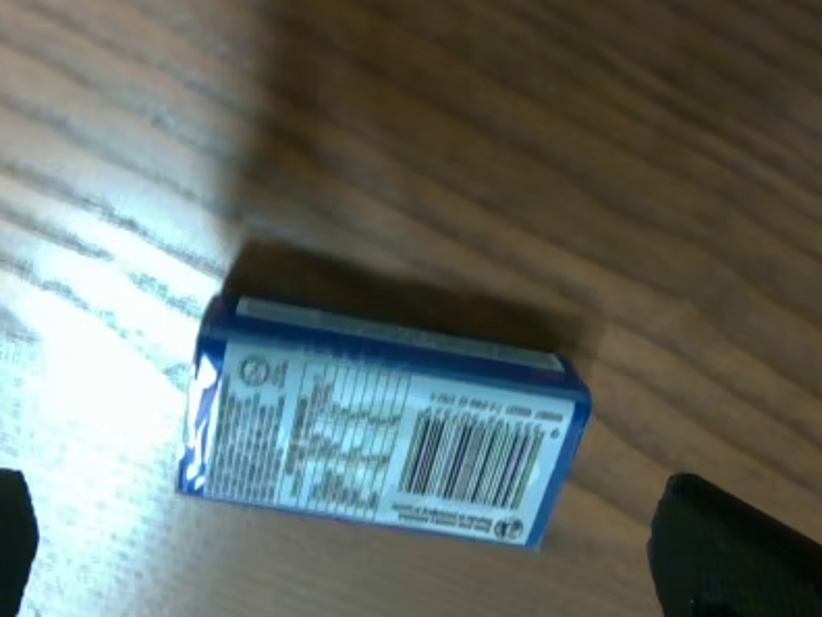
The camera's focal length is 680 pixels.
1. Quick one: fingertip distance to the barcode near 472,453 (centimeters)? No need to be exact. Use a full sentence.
Measured at the fingertips, my distance to the barcode near 472,453 is 4 cm.
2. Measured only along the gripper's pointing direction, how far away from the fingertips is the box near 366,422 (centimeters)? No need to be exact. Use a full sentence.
The approach depth from the fingertips to the box near 366,422 is about 3 cm.
